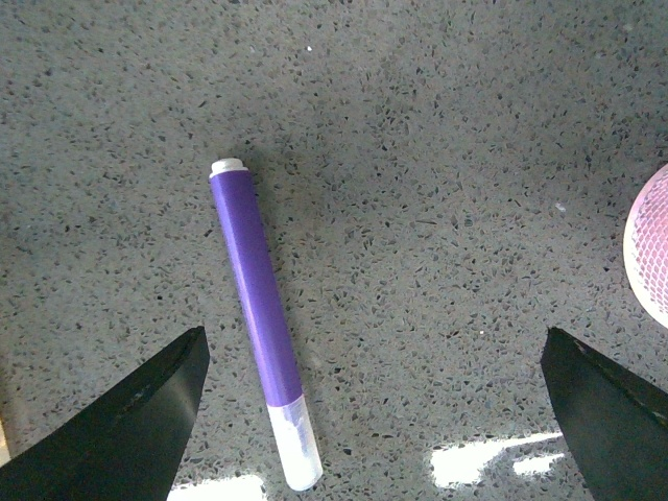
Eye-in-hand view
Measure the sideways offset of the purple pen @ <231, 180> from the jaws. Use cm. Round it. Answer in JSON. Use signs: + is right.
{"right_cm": -5}
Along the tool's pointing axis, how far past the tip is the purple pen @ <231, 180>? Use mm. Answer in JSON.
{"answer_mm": 75}
